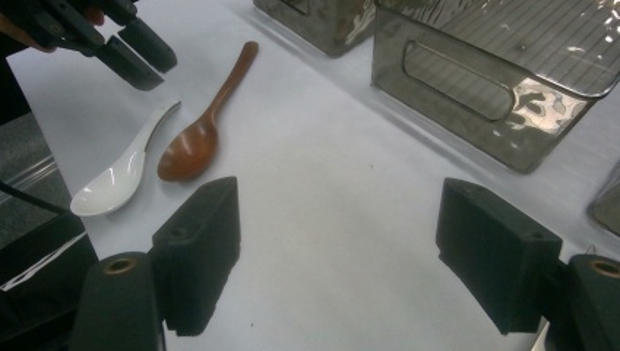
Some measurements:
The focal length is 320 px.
Operator: Could you estimate how far point [120, 171] is from the camera? A rough figure will do.
Robot: 0.25 metres
Operator: Point [97, 126] is how far from point [376, 337]? A rough figure will do.
Robot: 0.30 metres
Operator: Which is farther from the spot the photo was taken from, point [543, 160] or point [376, 337]?
Robot: point [543, 160]
Operator: Compare the depth of point [502, 252] and point [122, 151]. Which is farther?
Robot: point [122, 151]
